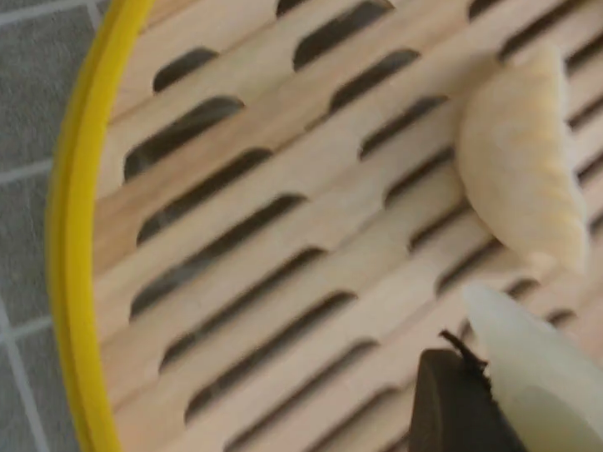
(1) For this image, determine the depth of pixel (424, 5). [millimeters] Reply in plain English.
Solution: From the viewpoint of this photo, pixel (424, 5) is 224 millimeters away.
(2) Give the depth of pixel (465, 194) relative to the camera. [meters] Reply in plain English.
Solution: The depth of pixel (465, 194) is 0.23 meters.
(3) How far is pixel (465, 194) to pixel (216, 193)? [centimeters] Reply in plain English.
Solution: A straight line from pixel (465, 194) to pixel (216, 193) would be 8 centimeters long.
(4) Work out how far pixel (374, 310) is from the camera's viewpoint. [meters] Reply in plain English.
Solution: The camera sees pixel (374, 310) at a depth of 0.22 meters.
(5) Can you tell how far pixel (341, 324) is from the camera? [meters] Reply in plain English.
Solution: Looking through the camera, pixel (341, 324) is about 0.21 meters away.
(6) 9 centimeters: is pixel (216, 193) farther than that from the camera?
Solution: Yes.
